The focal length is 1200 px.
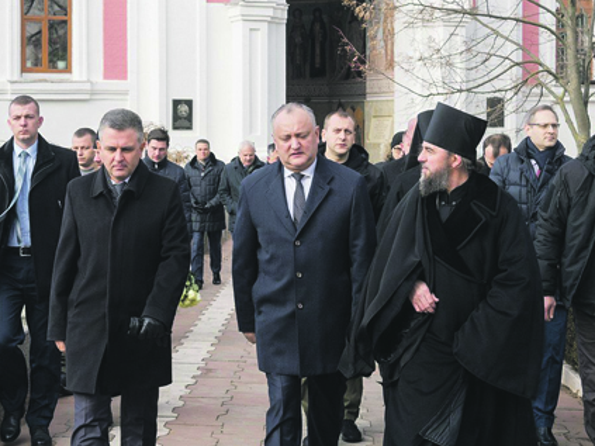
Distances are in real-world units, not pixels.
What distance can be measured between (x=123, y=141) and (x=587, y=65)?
539 inches

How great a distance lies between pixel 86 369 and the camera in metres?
5.54

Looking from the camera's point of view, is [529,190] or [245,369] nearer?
[529,190]

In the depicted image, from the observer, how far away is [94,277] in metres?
5.66

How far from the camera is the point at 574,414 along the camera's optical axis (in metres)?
8.36

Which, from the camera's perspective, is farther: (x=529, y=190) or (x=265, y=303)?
(x=529, y=190)

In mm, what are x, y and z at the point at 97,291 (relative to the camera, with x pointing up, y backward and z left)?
(-326, -5645, 946)

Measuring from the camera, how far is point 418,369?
17.5 feet

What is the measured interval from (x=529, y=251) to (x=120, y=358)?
1.96 meters

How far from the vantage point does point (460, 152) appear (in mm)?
5407

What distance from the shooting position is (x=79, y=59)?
85.7ft

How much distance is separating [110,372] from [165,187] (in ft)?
3.14

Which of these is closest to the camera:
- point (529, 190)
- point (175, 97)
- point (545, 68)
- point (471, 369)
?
point (471, 369)

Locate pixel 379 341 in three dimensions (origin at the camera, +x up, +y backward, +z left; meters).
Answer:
(-0.54, -5.43, -0.37)

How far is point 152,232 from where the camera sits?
575 cm

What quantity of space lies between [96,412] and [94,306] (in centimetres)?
50

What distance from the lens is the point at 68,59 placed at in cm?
2636

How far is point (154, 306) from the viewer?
5605 mm

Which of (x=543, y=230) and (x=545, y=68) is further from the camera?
(x=545, y=68)

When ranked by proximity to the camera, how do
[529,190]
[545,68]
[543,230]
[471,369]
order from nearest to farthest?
1. [471,369]
2. [543,230]
3. [529,190]
4. [545,68]

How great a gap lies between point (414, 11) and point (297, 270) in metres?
15.3

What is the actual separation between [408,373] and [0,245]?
2937mm

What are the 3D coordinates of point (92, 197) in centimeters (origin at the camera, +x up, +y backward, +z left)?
(12, -577, 99)
